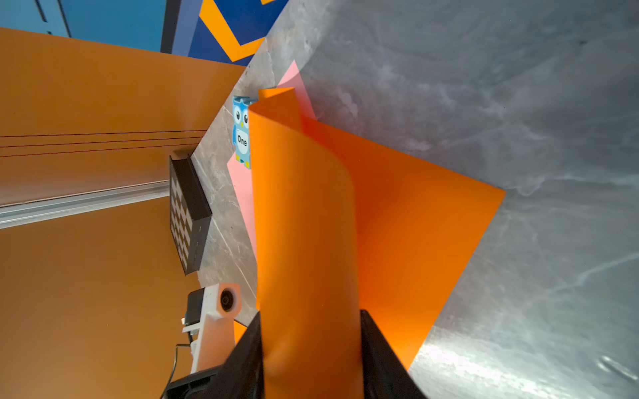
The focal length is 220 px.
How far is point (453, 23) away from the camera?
10.8 centimetres

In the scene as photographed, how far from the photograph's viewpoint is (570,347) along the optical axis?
0.10m

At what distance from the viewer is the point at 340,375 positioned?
0.07 meters

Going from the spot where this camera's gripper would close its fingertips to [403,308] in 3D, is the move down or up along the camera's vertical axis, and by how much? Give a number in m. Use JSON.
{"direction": "down", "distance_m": 0.025}

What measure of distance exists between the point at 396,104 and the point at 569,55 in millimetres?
70

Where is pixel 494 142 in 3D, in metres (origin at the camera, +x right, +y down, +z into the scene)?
(0.085, -0.023, 0.105)

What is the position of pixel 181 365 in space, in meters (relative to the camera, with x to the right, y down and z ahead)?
(-0.406, 0.495, 0.695)

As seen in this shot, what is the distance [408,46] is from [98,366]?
0.93 meters

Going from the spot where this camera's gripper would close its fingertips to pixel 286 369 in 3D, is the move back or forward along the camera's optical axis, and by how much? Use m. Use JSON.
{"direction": "back", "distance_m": 0.021}

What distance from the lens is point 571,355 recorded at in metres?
0.10

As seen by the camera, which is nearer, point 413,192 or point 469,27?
point 469,27

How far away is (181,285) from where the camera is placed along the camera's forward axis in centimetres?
73.2

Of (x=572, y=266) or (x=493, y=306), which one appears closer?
(x=572, y=266)

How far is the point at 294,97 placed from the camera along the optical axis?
203mm

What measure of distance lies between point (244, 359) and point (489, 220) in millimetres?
123

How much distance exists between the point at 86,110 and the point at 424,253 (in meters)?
0.41

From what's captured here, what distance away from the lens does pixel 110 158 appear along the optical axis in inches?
17.45

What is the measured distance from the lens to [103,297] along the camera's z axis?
0.62m

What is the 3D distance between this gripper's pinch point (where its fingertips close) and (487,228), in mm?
96

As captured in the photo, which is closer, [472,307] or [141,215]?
[472,307]

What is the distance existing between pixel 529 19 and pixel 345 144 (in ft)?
0.35

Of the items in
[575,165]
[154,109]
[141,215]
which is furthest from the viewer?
[141,215]

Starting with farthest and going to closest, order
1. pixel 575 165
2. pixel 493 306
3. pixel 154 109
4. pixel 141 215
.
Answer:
pixel 141 215 → pixel 154 109 → pixel 493 306 → pixel 575 165

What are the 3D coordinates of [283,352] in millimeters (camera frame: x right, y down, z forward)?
(-10, 50, 75)

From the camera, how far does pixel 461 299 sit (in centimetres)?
12.9

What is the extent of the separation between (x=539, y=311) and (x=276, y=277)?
0.12 m

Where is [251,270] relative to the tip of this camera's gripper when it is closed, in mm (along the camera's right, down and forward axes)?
(-100, 64, 267)
